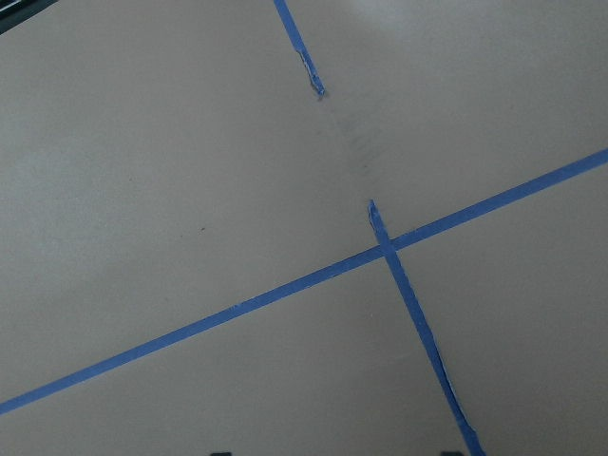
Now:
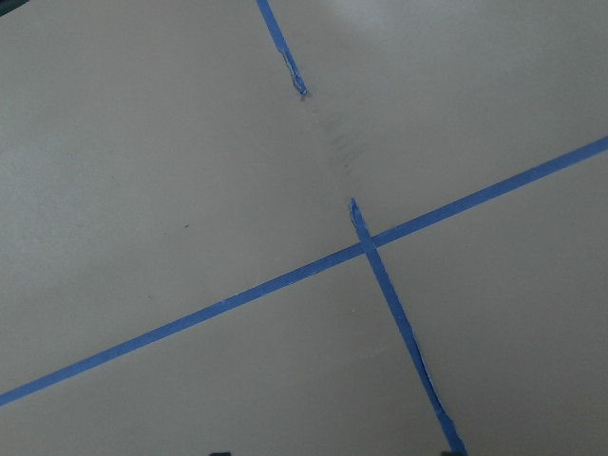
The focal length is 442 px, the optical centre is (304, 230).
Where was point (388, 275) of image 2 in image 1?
[408, 278]
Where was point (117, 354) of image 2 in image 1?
[133, 357]
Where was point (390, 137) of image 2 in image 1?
[411, 136]
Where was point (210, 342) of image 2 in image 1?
[226, 346]
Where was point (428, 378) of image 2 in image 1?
[450, 387]
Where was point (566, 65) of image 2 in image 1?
[596, 59]
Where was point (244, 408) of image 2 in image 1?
[260, 414]
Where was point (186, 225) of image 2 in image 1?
[203, 227]
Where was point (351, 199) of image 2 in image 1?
[370, 201]
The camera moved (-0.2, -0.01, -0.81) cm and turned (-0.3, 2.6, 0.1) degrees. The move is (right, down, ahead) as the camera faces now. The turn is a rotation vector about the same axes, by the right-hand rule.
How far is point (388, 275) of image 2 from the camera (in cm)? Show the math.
Match in image 1: (408, 278)
Lens distortion: small
With the camera's turn undone = (408, 278) rotated by (0.3, -2.6, -0.1) degrees = (387, 275)
Disparity in x = 387 − 388 = -1 px, too small to triangulate
Depth ≈ 36.3 cm
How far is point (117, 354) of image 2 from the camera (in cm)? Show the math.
Match in image 1: (133, 357)
Lens distortion: small
With the camera's turn undone = (133, 357) rotated by (0.3, -2.6, -0.1) degrees = (110, 357)
Disparity in x = 110 − 117 = -7 px, too small to triangulate
Depth ≈ 39.7 cm
